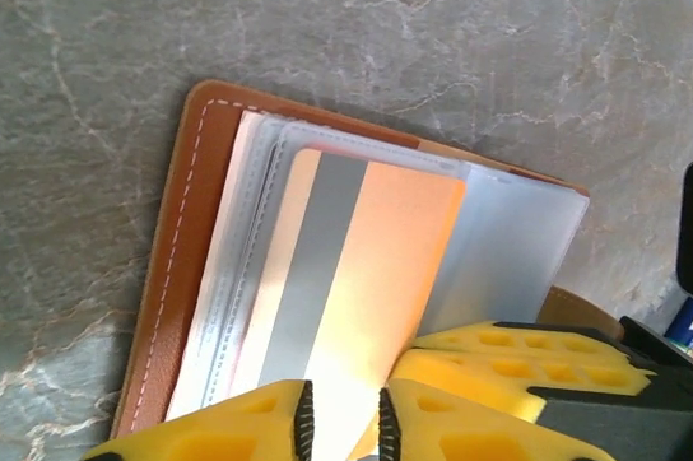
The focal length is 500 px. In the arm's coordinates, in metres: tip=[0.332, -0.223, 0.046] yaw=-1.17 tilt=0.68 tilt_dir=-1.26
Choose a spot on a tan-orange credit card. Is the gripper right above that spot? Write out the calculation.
Tan-orange credit card: pixel (371, 265)
Where the gripper would land: (277, 333)
Offset right in the image ≈ 0.026 m
Offset up in the image ≈ 0.007 m
Image right, in the arm's axes = (cos(yaw), sin(yaw)) = (cos(-1.17), sin(-1.17)) = (0.390, -0.921)
Image up, in the arm's axes = (-sin(yaw), cos(yaw)) = (0.921, 0.390)
Move = offset right · image right + offset up · image up = 0.026 · (0.390, -0.921) + 0.007 · (0.921, 0.390) = (0.017, -0.021) m
New position = tip + move = (0.332, -0.223) + (0.017, -0.021) = (0.349, -0.244) m
Length of the move = √(0.017² + (-0.021)²) = 0.027 m
Lined up (within 0.02 m)? 0.027 ≥ 0.02, so no
